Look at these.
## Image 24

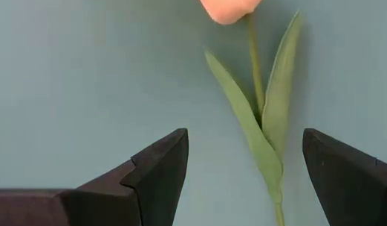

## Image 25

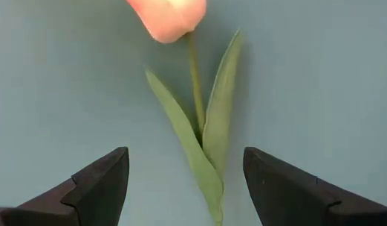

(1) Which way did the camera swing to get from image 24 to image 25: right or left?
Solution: Right.
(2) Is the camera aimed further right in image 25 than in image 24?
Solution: Yes.
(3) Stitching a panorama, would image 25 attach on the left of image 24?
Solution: No.
